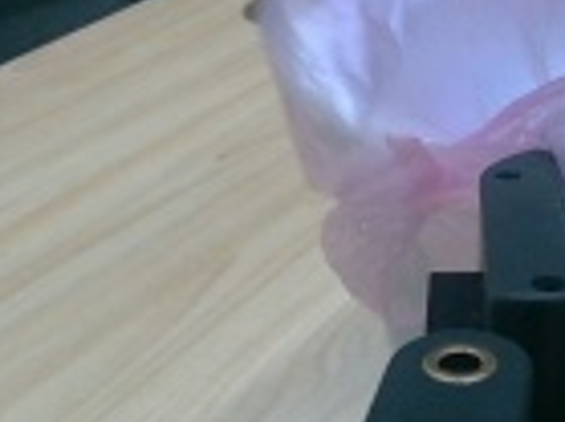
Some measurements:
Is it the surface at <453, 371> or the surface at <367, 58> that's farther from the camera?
The surface at <367, 58>
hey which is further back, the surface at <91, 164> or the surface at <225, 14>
The surface at <225, 14>
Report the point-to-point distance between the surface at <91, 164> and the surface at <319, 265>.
14.5 centimetres
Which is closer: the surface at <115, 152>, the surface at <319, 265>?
The surface at <319, 265>
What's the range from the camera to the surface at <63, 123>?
49.4 centimetres
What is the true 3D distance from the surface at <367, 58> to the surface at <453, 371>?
9.3 centimetres
